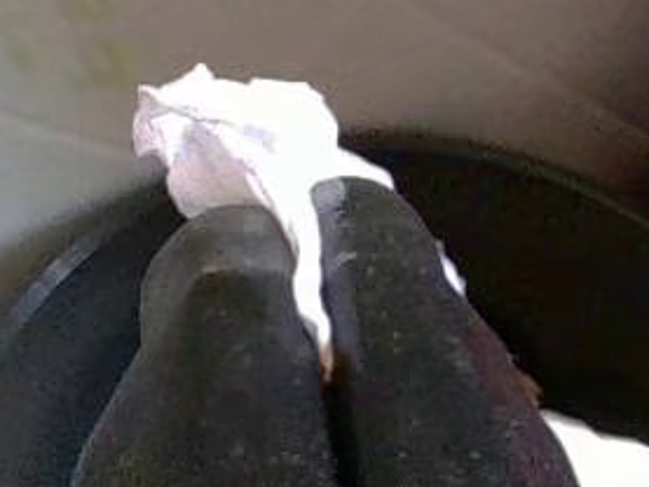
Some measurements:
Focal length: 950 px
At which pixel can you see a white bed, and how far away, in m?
White bed not visible
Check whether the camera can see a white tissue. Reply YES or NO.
YES
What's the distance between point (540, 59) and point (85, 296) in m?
0.202 m
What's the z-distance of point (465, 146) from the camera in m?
0.374 m
